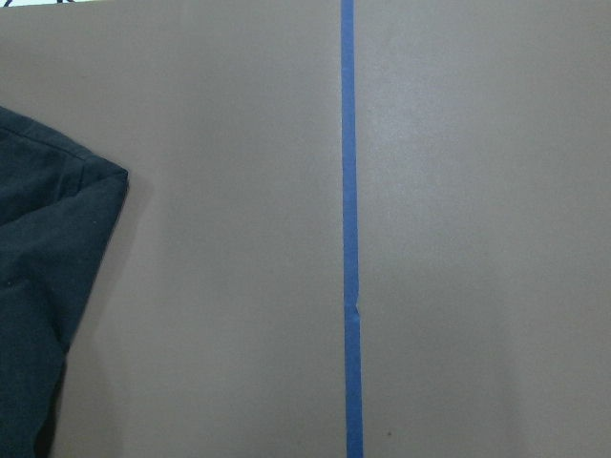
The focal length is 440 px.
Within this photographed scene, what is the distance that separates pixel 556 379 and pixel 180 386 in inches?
9.17

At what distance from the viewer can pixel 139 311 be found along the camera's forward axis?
302mm

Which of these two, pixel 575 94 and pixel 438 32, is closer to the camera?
pixel 575 94

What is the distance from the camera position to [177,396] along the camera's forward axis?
0.924 feet

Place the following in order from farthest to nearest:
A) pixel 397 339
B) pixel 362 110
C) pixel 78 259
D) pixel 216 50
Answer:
pixel 216 50, pixel 362 110, pixel 78 259, pixel 397 339

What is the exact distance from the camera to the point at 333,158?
0.323 metres

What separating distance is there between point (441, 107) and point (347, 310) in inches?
6.56

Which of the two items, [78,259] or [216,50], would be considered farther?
[216,50]

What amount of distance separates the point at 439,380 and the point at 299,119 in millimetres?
207

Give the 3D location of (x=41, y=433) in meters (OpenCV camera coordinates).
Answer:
(-0.171, 0.133, 0.283)

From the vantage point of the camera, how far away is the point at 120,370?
29.0cm

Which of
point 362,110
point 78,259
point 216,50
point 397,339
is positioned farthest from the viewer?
point 216,50

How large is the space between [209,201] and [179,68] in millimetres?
122

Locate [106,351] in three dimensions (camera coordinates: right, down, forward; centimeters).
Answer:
(-13.4, 8.3, 29.6)

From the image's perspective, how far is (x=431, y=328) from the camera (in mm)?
282

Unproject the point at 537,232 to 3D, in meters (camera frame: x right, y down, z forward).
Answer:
(0.155, 0.003, 0.295)

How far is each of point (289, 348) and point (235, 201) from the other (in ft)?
0.363

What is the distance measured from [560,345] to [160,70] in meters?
0.353

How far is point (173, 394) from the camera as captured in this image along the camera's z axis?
28.2 cm

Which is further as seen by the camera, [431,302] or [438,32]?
[438,32]

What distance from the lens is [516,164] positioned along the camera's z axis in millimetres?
311

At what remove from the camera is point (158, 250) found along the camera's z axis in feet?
1.031

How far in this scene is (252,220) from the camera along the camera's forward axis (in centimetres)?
31.4
